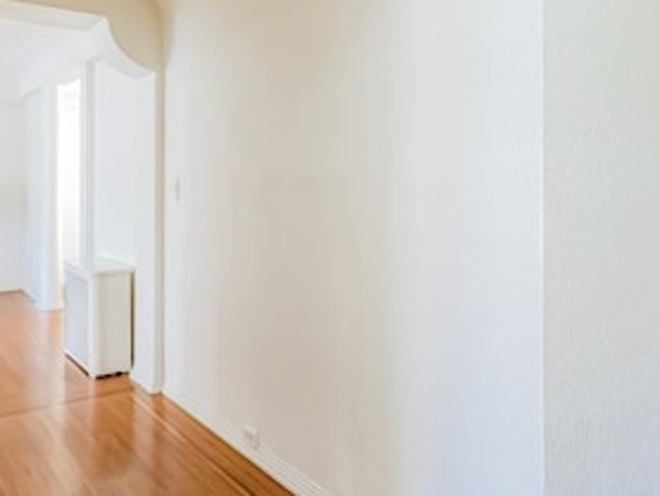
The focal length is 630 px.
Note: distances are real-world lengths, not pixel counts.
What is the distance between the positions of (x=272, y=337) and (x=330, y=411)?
496mm

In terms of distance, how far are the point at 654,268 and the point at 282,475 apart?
1810 millimetres

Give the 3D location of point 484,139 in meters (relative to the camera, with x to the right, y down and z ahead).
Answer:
(0.47, -0.33, 1.81)

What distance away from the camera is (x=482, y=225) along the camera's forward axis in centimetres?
186

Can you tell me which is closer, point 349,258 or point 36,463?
point 349,258

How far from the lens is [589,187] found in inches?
70.2

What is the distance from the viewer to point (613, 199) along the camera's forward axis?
1.87 metres

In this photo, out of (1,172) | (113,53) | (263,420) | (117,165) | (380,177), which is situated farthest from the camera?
(1,172)

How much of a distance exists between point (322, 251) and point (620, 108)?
1.27 metres

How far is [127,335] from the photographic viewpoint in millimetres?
4593

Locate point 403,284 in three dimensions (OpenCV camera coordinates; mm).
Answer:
(267, 115, 2190)

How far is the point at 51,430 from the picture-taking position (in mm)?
3651

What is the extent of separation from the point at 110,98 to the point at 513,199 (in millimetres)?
3931

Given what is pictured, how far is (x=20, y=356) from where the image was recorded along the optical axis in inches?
204

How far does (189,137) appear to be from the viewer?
3.64 meters

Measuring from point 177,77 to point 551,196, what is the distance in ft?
8.93

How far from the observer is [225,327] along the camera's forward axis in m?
3.38

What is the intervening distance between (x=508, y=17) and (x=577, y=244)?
68 cm

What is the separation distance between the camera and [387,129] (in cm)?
219

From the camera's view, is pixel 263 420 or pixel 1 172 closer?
pixel 263 420

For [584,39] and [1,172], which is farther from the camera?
[1,172]

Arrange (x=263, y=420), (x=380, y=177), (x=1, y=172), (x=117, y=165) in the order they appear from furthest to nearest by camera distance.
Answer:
(x=1, y=172) > (x=117, y=165) > (x=263, y=420) > (x=380, y=177)

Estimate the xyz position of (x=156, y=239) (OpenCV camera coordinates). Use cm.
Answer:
(-107, -8, 405)
